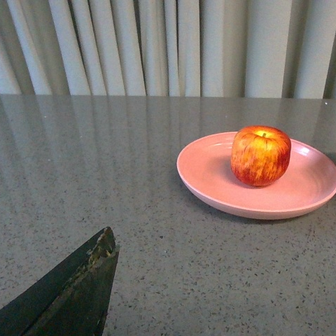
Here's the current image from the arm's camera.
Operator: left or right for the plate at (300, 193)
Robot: right
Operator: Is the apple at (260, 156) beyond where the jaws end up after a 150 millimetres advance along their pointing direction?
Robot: yep
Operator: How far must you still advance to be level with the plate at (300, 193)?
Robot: ~0.193 metres
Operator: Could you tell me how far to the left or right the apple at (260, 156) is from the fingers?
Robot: right: 0.054 metres
